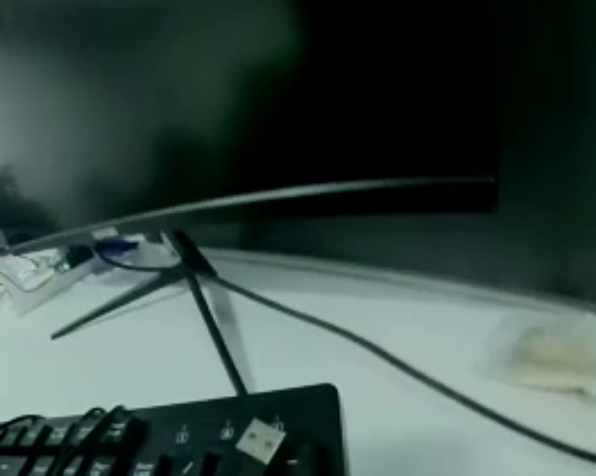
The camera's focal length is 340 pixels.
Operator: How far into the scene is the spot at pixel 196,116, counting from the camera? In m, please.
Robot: 0.20m.
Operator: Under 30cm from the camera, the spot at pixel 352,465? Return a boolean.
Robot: True
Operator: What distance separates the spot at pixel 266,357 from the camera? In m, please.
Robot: 0.25m or so.
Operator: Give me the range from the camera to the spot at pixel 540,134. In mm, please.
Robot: Somewhere near 191mm.
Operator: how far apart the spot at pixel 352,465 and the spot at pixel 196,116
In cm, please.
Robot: roughly 22cm
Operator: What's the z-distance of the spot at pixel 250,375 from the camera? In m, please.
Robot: 0.24m from the camera.
